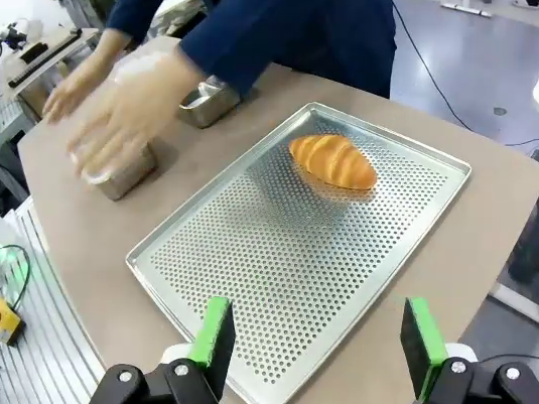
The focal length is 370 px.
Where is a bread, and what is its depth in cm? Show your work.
Position in the image: (330, 157)
Endpoints: (323, 180), (345, 137)
Apparent size = sqrt((345 - 323)^2 + (180 - 137)^2) = 48 px
Real size: about 6.7 cm
Depth = focal length * real size / apparent size = 370 * 6.7 / 48 = 51.6 cm
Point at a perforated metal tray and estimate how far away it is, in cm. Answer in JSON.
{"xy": [301, 250], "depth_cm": 44.6}
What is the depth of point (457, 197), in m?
0.46
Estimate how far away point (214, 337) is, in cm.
11.3
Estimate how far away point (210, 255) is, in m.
0.46
